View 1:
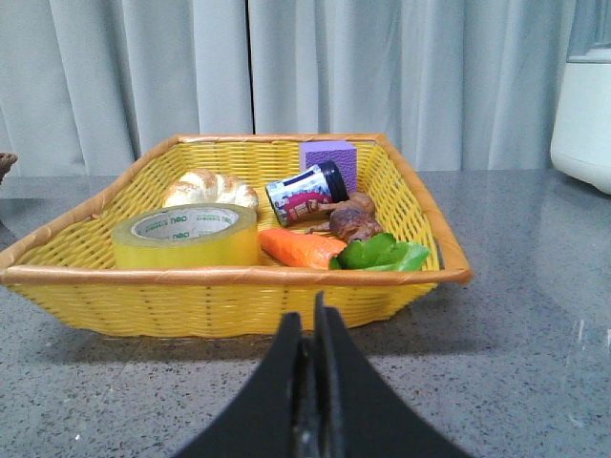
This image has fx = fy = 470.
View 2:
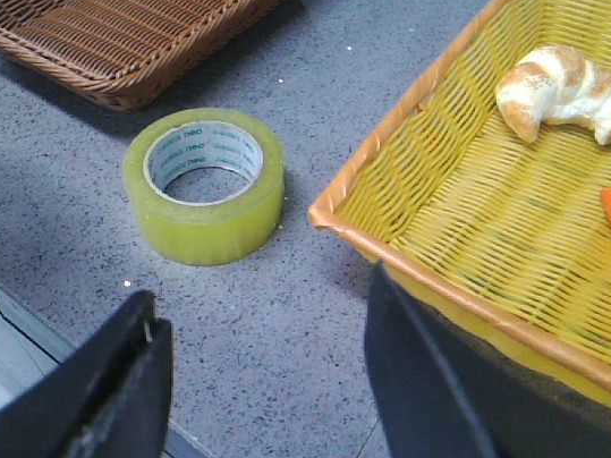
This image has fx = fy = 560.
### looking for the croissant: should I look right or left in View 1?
left

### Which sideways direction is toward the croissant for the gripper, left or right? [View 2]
right

